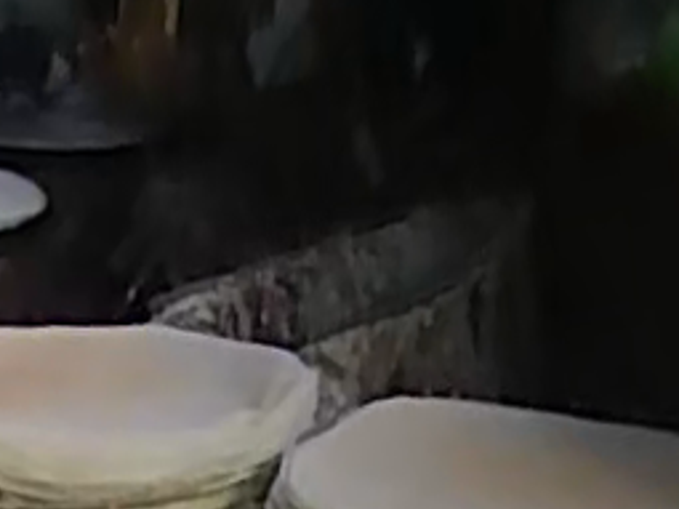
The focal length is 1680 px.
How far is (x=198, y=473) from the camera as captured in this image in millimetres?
1160

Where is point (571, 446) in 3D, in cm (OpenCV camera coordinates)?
(17.1, 14.1, 123.9)

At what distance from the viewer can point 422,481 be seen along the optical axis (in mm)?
1147

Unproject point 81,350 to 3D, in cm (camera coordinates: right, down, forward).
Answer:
(-21.7, 8.1, 141.7)

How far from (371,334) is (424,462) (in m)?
0.460

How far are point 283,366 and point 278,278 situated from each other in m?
0.607

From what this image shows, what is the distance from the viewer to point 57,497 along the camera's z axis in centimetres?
112.1

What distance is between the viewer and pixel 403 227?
6.509 ft

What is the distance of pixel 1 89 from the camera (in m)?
2.732

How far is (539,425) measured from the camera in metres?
1.279

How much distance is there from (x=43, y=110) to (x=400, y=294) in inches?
33.87

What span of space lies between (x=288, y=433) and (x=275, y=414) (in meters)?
0.027

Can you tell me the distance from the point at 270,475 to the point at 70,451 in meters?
0.137

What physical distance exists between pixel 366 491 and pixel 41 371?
0.367 meters

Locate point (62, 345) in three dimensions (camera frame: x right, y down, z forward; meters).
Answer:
(-0.234, 0.076, 1.421)

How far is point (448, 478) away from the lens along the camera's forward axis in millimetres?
1143

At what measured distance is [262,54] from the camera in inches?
87.92

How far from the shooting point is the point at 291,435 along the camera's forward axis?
3.980 feet
